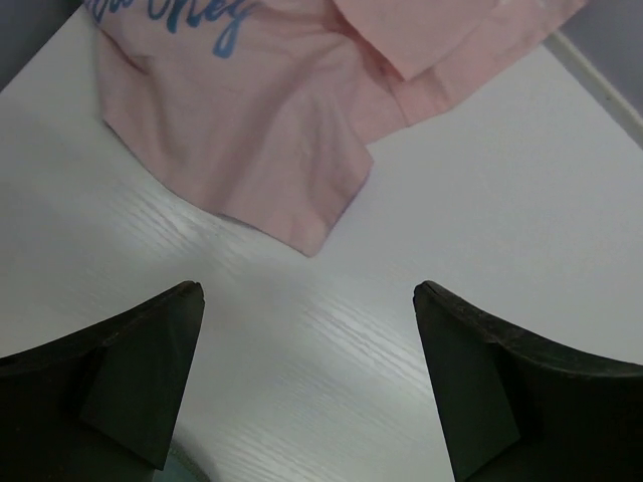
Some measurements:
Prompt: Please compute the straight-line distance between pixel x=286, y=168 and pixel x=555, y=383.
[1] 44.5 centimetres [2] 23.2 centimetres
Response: 2

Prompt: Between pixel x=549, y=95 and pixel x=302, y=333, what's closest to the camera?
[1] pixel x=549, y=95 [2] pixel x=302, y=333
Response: 2

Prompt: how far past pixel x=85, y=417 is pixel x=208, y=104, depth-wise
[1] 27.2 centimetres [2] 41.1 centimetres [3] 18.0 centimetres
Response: 3

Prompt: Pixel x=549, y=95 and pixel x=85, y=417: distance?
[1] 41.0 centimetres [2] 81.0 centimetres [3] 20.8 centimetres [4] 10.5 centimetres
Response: 1

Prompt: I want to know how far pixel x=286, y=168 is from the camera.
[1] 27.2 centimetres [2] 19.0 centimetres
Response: 1

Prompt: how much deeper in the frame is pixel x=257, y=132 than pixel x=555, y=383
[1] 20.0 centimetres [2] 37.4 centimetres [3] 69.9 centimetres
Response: 1

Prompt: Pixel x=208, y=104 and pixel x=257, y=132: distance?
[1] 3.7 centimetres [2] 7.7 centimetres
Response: 1

